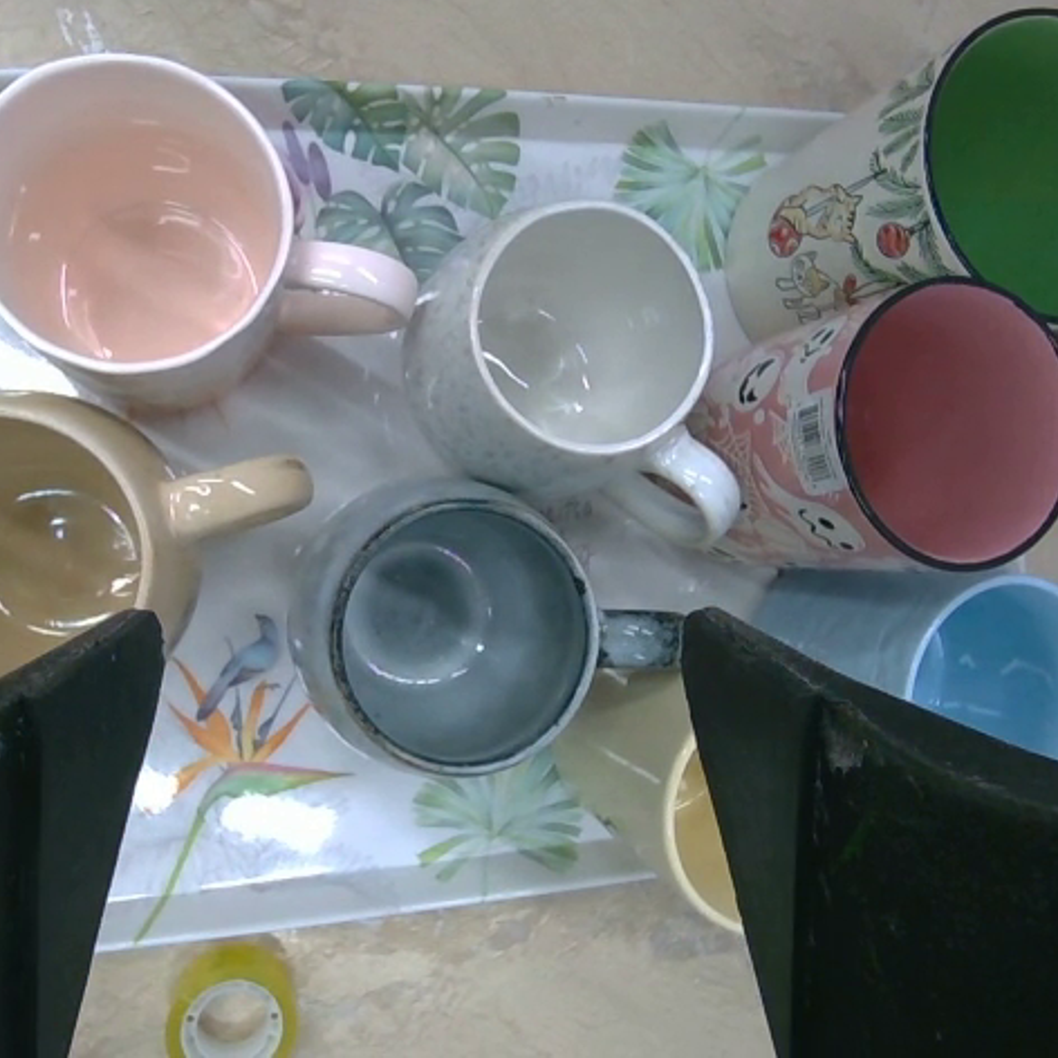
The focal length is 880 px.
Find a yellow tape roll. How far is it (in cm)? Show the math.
Location: (240, 973)
Edges: (173, 999), (294, 999)
Apparent size = 294 − 173 = 121 px
Actual size ≈ 4.4 cm
Distance = focal length × actual size / apparent size = 880 × 4.4 / 121 = 32.0 cm
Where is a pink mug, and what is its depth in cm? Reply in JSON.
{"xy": [897, 431], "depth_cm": 31.8}
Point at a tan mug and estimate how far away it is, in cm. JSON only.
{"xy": [1, 521], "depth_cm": 28.8}
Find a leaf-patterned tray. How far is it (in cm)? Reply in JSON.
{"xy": [265, 828], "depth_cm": 32.7}
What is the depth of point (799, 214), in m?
0.32
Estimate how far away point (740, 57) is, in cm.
37.7
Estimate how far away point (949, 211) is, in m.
0.35
